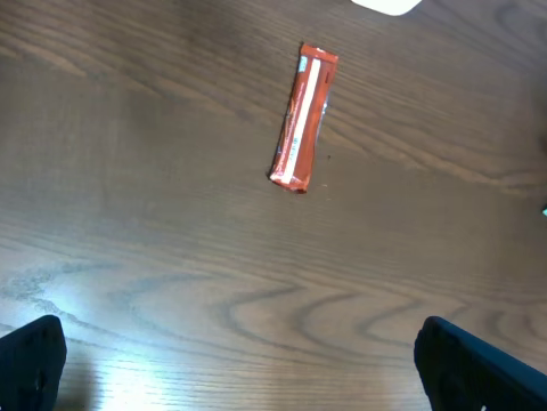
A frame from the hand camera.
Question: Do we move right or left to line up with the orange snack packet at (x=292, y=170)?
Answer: right

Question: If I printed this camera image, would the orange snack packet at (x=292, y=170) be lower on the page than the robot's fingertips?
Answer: no

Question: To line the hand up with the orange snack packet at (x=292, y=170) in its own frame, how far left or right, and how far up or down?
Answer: right 2.5 in, down 3.3 in

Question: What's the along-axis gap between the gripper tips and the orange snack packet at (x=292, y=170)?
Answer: about 13.6 in

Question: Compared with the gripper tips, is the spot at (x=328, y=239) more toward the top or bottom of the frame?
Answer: top

